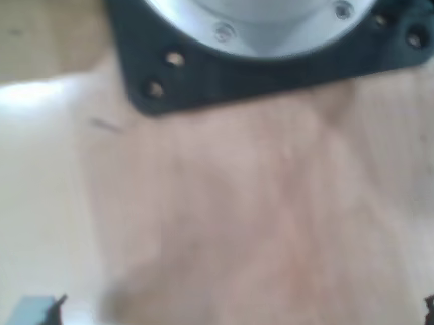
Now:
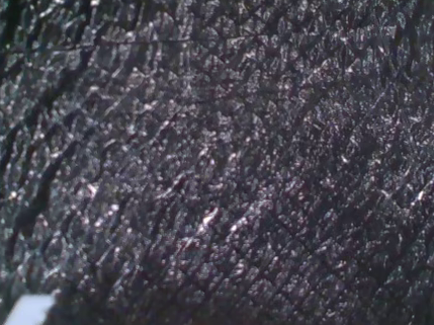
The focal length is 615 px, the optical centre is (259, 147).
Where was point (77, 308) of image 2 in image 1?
out of view
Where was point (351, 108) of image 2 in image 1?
out of view
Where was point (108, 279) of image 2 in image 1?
out of view
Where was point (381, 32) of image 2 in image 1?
out of view
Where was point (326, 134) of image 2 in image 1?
out of view
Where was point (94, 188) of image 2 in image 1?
out of view
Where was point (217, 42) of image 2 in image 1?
out of view
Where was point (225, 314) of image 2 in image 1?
out of view
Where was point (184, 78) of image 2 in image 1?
out of view
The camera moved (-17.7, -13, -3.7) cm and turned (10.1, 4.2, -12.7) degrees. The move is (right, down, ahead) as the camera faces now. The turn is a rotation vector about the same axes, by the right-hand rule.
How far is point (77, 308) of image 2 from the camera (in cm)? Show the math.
Same point in image 1: out of view, so can't triangulate
Depth ~ 19.4 cm
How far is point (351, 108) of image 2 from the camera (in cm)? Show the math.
Same point in image 1: out of view, so can't triangulate
Depth ~ 23.8 cm
